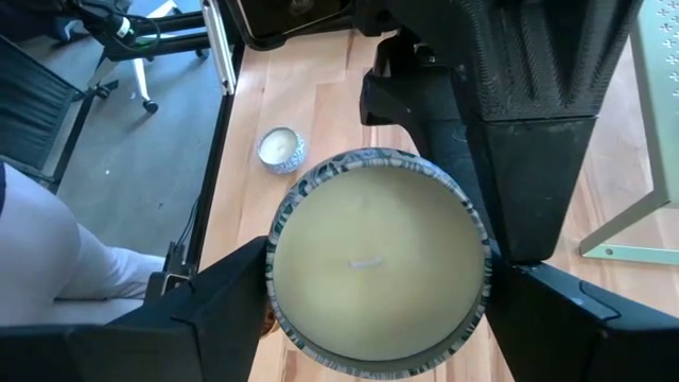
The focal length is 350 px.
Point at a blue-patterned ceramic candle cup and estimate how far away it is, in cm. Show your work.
Pixel: (378, 249)
Opposite edges: (266, 263), (490, 263)
Size in the image = 490 - 266 = 224 px
Physical size ≈ 5.8 cm
Depth = focal length · physical size / size in the image = 350 · 5.8 / 224 = 9.1 cm
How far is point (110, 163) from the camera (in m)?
1.750
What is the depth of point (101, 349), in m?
0.039
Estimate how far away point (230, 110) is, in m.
0.554
